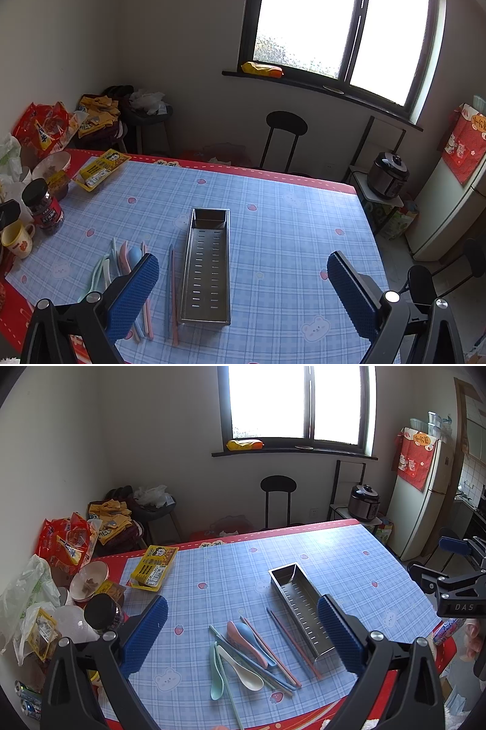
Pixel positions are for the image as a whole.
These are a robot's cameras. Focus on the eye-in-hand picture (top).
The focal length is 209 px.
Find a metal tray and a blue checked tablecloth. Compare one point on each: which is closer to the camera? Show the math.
Metal tray: pixel (207, 267), depth ≈ 43.7 cm
Blue checked tablecloth: pixel (276, 239), depth ≈ 51.4 cm
Compare the depths: 43.7 < 51.4
Closer: metal tray
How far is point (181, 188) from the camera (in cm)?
61.4
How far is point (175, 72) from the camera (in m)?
1.113
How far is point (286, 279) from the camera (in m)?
0.434
